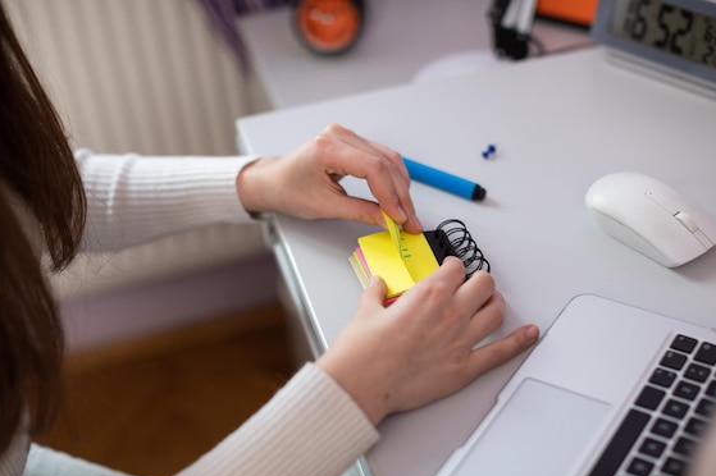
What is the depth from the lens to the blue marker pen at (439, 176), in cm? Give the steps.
Edge pixels: (404, 165), (486, 195)
Actual size parallel to the image plane ~ 8.3 cm
Size in pixels = sqrt((486 - 404)**2 + (195 - 165)**2) = 87 px
Focal length ~ 840 px
Distance = focal length * actual size / size in pixels = 840 * 8.3 / 87 = 80.1 cm
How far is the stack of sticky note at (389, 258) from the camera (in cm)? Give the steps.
Edge pixels: (359, 280), (423, 233)
Actual size parallel to the image plane ~ 6.8 cm
Size in pixels = sqrt((423 - 359)**2 + (280 - 233)**2) = 79 px
Distance = focal length * actual size / size in pixels = 840 * 6.8 / 79 = 72.3 cm
